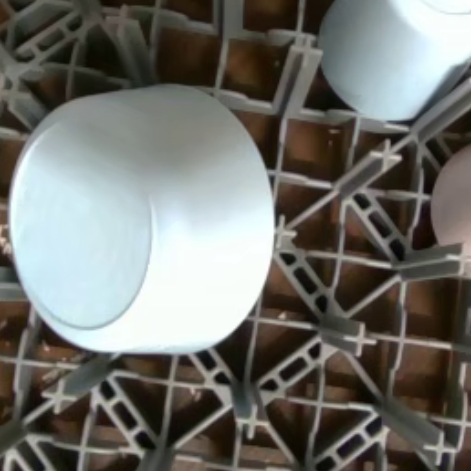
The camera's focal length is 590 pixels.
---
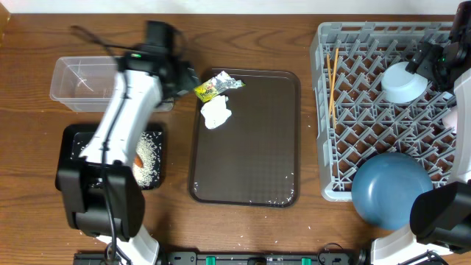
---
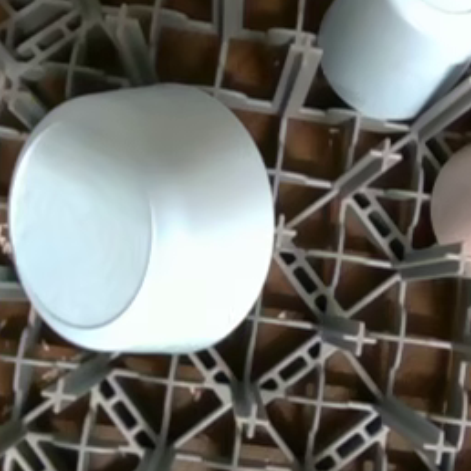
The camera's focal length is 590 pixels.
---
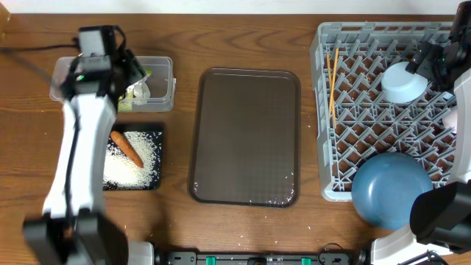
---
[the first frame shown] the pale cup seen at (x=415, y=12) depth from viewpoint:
240 mm
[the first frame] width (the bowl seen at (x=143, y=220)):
110 mm
